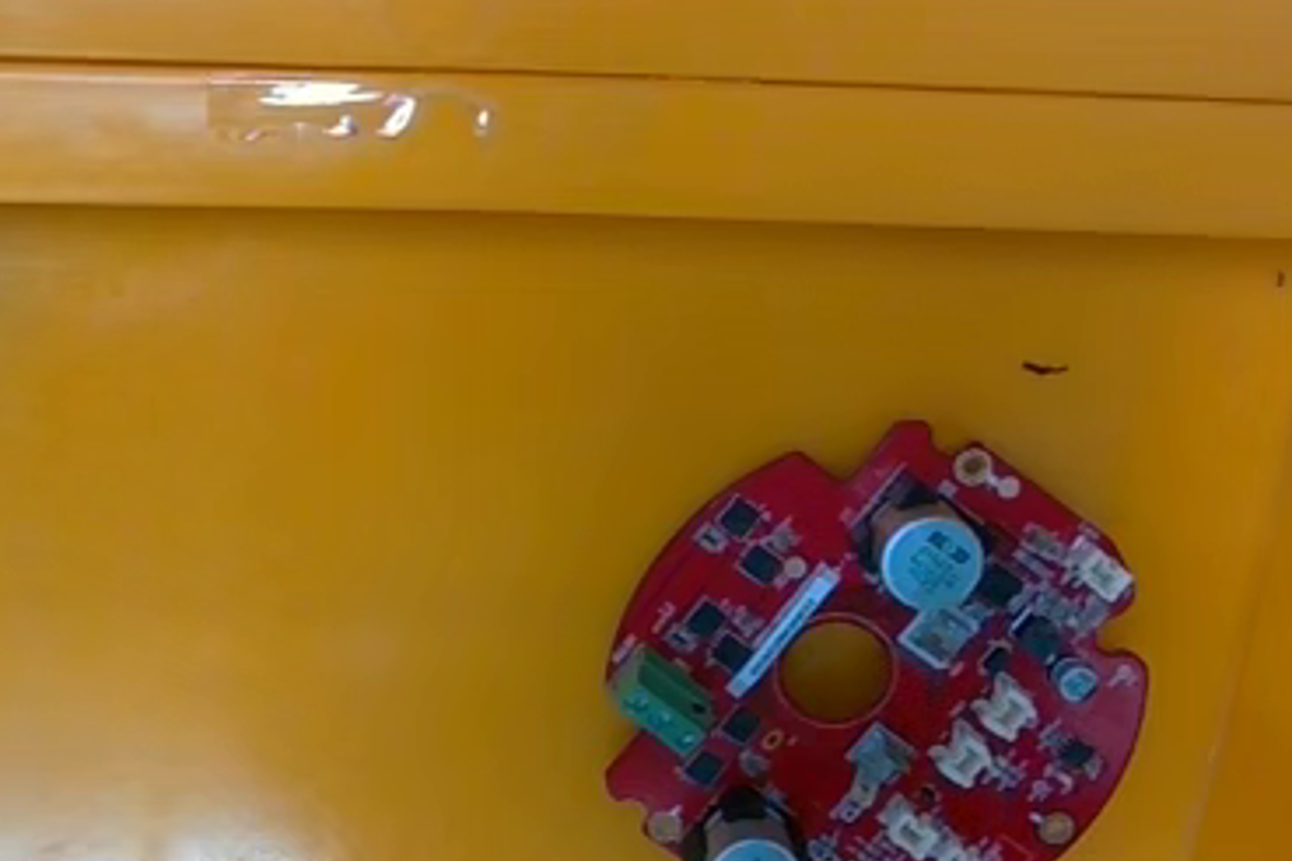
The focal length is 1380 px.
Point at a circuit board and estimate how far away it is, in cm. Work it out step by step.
Position in the image: (1003, 719)
Edge pixels: (701, 510), (1050, 859)
Size in pixels = sqrt((1050 - 701)^2 + (859 - 510)^2) = 494 px
Actual size ≈ 9.1 cm
Depth = focal length * actual size / size in pixels = 1380 * 9.1 / 494 = 25.4 cm
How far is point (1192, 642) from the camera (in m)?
0.249
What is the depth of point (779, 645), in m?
0.239
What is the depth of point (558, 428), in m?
0.232
